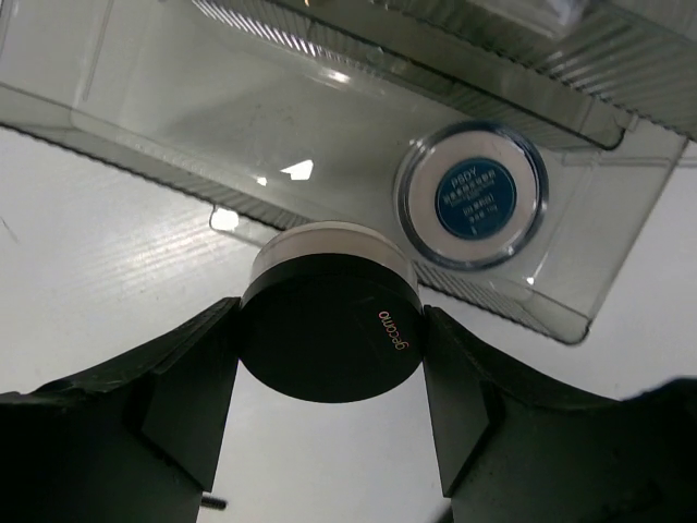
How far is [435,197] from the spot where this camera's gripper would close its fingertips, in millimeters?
67

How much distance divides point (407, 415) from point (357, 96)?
0.209 meters

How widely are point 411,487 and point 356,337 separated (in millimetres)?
226

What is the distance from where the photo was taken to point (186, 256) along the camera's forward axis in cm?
26.5

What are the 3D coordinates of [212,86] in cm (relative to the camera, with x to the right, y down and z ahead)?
(-7.7, -10.2, 24.3)

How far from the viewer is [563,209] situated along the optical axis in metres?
0.263

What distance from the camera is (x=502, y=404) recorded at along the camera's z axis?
71 mm

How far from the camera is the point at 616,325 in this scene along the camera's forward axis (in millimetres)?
282

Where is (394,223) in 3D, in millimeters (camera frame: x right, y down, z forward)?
(28, -26, 264)

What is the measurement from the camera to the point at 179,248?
0.264m

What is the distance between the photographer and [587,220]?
10.44 inches

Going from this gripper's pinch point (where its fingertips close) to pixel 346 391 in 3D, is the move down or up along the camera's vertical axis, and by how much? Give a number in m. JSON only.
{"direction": "down", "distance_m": 0.026}

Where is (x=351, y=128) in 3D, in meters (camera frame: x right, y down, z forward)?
(0.002, -0.080, 0.250)

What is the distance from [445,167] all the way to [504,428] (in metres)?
0.125

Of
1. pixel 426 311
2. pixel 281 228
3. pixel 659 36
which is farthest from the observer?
pixel 281 228

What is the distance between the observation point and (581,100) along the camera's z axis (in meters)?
0.168

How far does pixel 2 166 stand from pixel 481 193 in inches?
10.68

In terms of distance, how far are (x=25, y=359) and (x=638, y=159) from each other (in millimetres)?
370

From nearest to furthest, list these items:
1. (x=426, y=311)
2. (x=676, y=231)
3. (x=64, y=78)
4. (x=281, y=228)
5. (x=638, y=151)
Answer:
(x=426, y=311) → (x=281, y=228) → (x=638, y=151) → (x=64, y=78) → (x=676, y=231)

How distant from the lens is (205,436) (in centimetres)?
11.0

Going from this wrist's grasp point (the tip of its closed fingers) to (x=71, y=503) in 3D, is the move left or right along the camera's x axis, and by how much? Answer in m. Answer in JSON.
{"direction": "left", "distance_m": 0.035}

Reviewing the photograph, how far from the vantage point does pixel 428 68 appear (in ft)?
0.621

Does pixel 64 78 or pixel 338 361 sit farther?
pixel 64 78

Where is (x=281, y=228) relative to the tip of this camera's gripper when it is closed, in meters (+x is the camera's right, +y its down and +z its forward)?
(-0.020, -0.031, 0.015)

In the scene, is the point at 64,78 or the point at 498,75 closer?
the point at 498,75

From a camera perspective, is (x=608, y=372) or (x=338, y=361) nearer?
(x=338, y=361)
